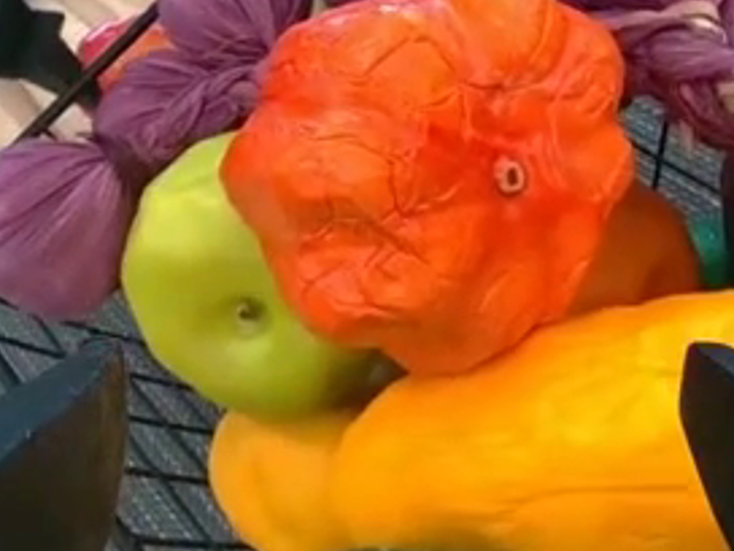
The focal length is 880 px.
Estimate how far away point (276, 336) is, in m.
0.202
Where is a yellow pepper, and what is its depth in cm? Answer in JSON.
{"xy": [586, 438], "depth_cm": 16.1}
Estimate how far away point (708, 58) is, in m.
0.175
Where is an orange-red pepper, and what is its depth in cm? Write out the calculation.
Pixel: (422, 176)
Edge pixels: (271, 261), (621, 63)
Span in the image = sqrt((621 - 271)^2 + (261 - 63)^2) = 402 px
True span: about 7.4 cm
Distance from the camera = focal length * true span / span in the image = 880 * 7.4 / 402 = 16.2 cm
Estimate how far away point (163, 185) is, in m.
0.212
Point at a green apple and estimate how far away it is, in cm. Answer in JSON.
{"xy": [209, 284], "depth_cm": 20.2}
